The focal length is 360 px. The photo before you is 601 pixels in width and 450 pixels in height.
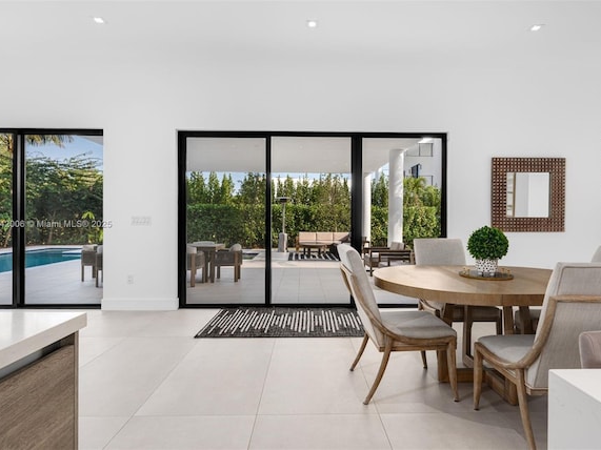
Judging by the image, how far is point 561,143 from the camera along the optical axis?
4.36m

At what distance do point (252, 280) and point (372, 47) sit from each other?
3080 mm

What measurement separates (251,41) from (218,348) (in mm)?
3088

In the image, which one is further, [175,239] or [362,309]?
[175,239]

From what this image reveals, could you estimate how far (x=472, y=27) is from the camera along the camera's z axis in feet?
11.3

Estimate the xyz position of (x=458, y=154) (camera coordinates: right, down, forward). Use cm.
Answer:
(197, -88, 442)

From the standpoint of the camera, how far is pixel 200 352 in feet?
10.2

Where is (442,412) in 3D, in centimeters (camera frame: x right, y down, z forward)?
(85, 112, 211)

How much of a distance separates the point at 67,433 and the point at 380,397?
1.80 metres

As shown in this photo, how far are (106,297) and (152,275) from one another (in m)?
0.60

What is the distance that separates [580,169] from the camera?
4.35m

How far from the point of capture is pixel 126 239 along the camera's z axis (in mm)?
4464

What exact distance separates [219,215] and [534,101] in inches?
164

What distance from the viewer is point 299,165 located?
4640 millimetres

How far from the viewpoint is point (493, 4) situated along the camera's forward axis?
308 centimetres

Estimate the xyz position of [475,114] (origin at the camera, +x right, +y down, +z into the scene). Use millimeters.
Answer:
(2169, -1377, 4399)

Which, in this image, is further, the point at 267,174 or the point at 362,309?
the point at 267,174

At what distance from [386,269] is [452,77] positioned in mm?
2962

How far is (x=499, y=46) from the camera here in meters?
3.80

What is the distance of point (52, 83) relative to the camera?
447cm
